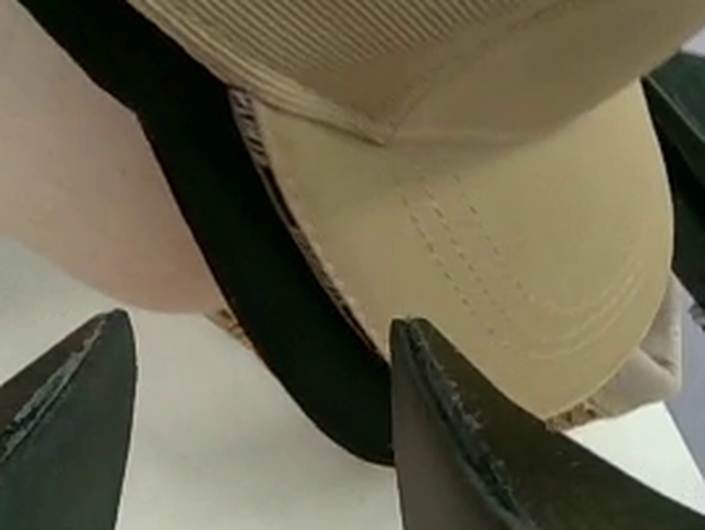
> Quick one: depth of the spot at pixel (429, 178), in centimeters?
17.6
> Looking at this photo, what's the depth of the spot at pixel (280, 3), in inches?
4.9
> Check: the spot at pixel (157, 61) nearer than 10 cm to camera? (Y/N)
N
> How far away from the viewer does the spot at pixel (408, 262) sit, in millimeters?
180
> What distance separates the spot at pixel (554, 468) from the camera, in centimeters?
9.1
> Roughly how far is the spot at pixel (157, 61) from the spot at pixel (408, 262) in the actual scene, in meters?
0.062
